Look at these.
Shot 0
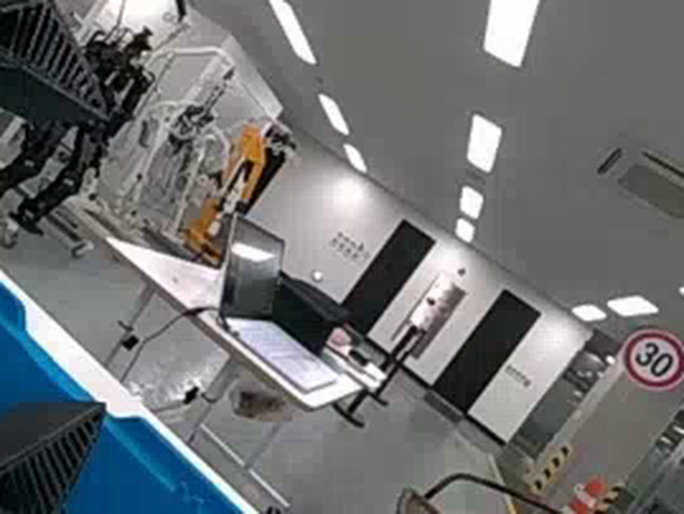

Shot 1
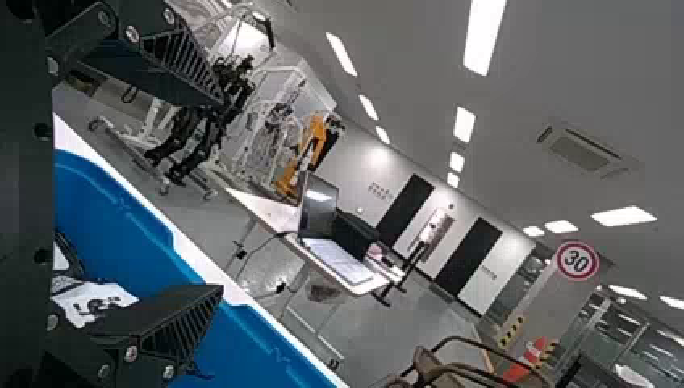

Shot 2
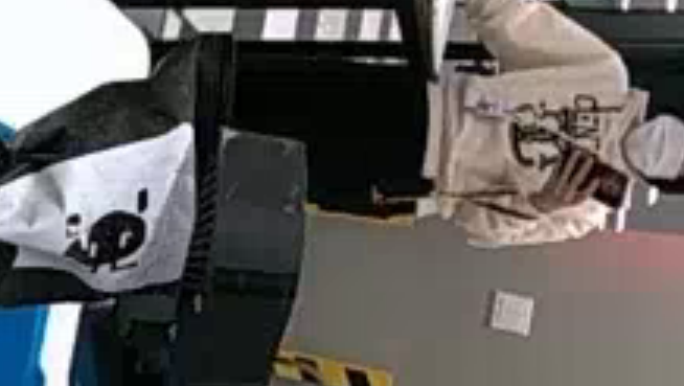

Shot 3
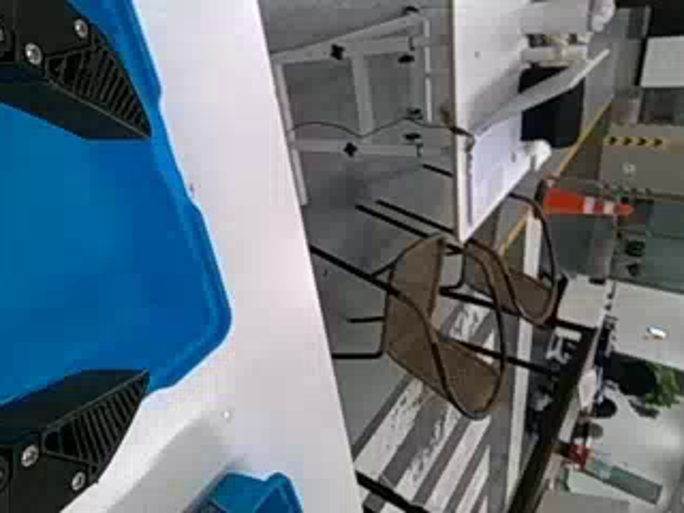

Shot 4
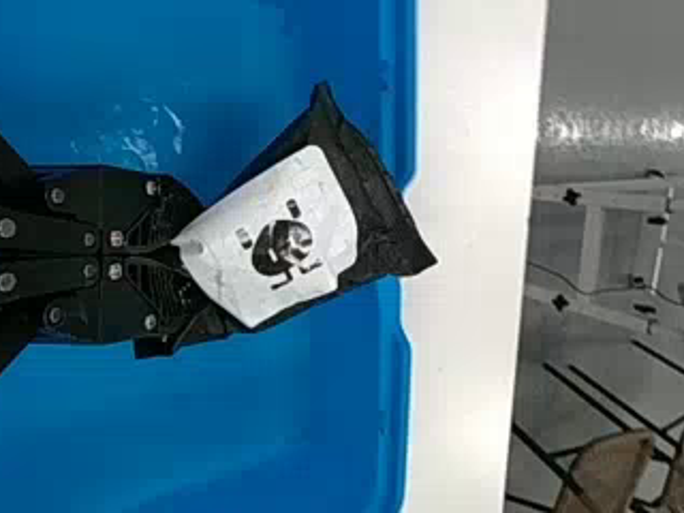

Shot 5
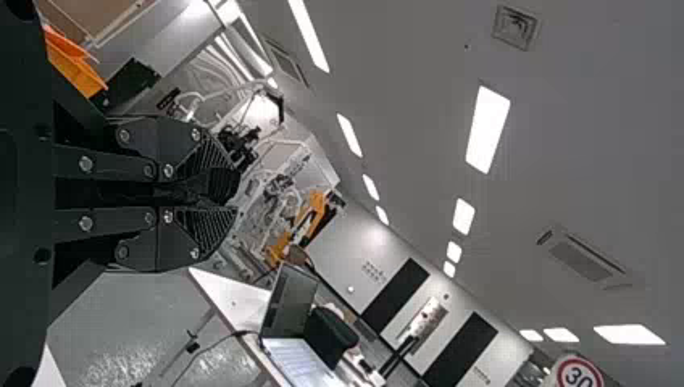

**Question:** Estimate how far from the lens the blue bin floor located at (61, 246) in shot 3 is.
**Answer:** About 0.33m.

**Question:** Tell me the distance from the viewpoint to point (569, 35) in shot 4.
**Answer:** Roughly 1.50m.

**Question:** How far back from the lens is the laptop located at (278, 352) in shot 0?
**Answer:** Somewhere near 1.23m.

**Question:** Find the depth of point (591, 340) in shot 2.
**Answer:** Looks like 2.22m.

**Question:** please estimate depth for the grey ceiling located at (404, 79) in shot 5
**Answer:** Depth: 3.54m.

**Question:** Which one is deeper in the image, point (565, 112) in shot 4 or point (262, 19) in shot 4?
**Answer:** point (565, 112) in shot 4

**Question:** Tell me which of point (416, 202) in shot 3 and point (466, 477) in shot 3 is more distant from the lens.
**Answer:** Point (466, 477) in shot 3, I'd say.

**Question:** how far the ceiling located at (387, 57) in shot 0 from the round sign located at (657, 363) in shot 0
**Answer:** 3.29m or so.

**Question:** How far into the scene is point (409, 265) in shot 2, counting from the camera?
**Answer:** I'd estimate 2.43m.

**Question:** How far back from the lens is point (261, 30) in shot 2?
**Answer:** 3.10m, roughly.

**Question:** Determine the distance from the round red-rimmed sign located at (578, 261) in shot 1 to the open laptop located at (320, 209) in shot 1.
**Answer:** It's about 4.10m.

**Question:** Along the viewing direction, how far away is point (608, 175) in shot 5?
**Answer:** I'd estimate 2.51m.

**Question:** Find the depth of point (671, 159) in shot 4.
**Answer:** Its depth is about 1.97m.

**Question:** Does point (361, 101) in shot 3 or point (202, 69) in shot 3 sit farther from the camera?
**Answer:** Point (361, 101) in shot 3, by depth.

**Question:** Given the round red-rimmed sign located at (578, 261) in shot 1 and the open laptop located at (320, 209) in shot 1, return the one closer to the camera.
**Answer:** Pretty sure it's the open laptop.

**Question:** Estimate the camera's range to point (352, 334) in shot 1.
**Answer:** 2.83m from the camera.

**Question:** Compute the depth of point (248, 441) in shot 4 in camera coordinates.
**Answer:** Around 0.29m.

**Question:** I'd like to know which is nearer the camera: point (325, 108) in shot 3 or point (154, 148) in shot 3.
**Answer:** It looks like point (154, 148) in shot 3 is nearer.

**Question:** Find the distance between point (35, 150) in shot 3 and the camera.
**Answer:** Estimated at 0.30m.

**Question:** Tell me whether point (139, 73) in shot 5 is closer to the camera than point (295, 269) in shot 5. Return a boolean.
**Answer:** False

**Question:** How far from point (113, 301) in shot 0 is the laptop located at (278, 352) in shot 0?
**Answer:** Estimated: 2.21m.

